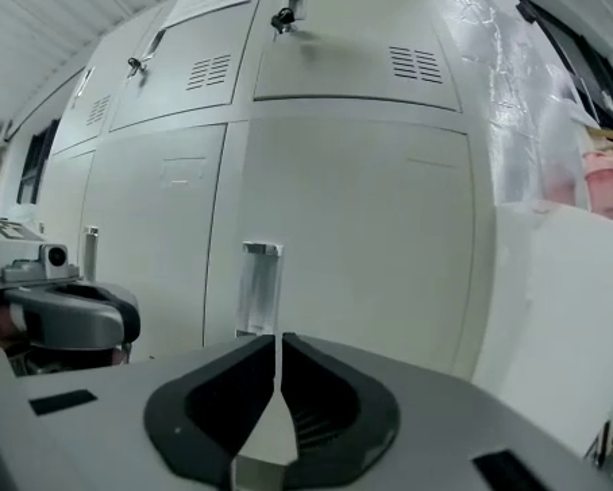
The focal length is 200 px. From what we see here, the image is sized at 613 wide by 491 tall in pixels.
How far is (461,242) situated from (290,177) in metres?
0.189

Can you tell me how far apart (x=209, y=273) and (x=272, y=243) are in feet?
0.263

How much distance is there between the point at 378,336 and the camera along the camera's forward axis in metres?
0.191

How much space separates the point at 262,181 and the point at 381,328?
0.626 ft

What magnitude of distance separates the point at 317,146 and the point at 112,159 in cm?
32.5

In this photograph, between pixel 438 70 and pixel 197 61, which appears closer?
pixel 438 70

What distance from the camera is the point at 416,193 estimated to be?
19.4 centimetres

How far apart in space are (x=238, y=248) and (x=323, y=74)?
23.1 cm

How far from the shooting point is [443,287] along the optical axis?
0.624 feet

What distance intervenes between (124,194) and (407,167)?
0.363 m

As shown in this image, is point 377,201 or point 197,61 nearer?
point 377,201

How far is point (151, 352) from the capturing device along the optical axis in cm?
21.1

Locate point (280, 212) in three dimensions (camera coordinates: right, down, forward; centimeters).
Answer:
(-2.6, -3.3, 20.0)

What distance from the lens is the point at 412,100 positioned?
0.196 metres

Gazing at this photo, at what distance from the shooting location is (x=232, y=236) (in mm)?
208

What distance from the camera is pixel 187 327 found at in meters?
0.210

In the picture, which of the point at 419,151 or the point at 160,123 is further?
the point at 160,123

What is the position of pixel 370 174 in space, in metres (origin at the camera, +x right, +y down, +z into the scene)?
(0.065, -0.070, 0.196)

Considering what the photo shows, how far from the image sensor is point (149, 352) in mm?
211

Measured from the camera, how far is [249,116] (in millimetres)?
209

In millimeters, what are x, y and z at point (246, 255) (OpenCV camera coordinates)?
(-61, 11, 201)
